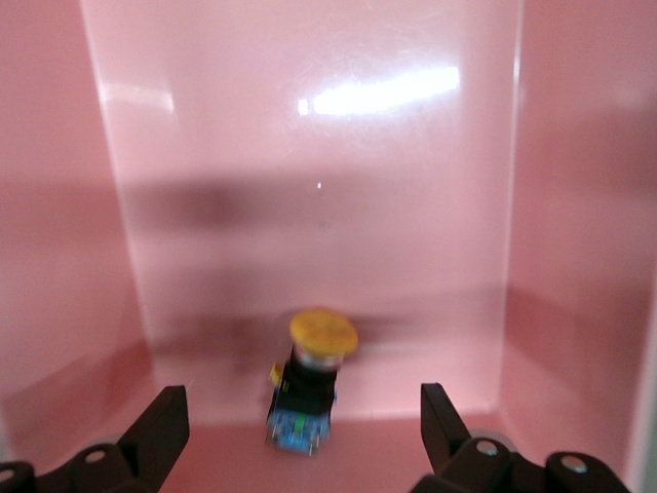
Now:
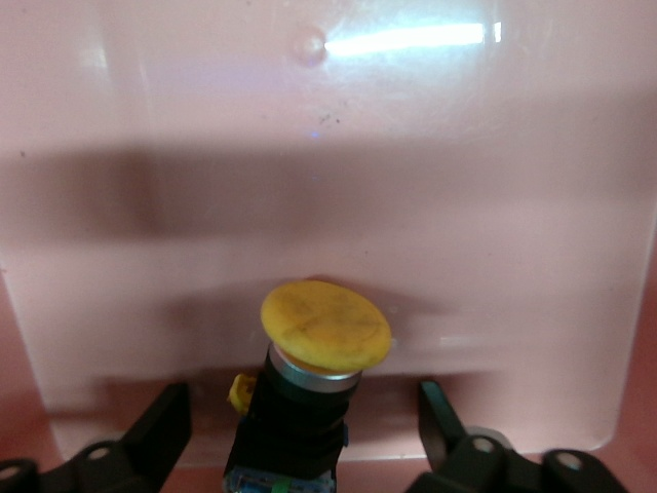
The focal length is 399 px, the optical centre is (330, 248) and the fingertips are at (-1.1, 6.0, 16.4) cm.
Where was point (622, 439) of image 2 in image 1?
[503, 402]
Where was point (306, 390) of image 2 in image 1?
[312, 371]
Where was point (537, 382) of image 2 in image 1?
[449, 365]
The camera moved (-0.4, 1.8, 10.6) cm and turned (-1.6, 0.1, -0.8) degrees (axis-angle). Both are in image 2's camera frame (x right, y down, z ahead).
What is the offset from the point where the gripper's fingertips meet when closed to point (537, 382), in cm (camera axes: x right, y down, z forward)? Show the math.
Same point in image 1: (449, 365)
Lens distortion: small
With the camera's turn undone = (449, 365) rotated by (1.6, -0.1, 0.8) degrees = (446, 355)
Disparity in x = 446 - 537 = -91 px
Pixels from centre = 446 - 330 = 116 px
Depth = (focal length * move right - pixels from centre * move ahead) / disparity = (399 * (-0.4) - 116 * 10.6) / (-91) = (-159.6 - 1229.6) / (-91) = -1389.2 / (-91) = 15.3 cm
Right of the camera = (x - centre x) * depth / focal length = (537 - 330) * 15.3 / 399 = 7.9 cm
Down from the camera = (y - centre y) * depth / focal length = (382 - 248) * 15.3 / 399 = 5.1 cm
From the fingertips = (right, down, depth) - fingertips = (7.9, 5.1, 15.3) - (-1.1, 6.0, 16.4) = (9.0, -0.9, -1.1) cm
If I closed now, would that point be between the fingertips? no
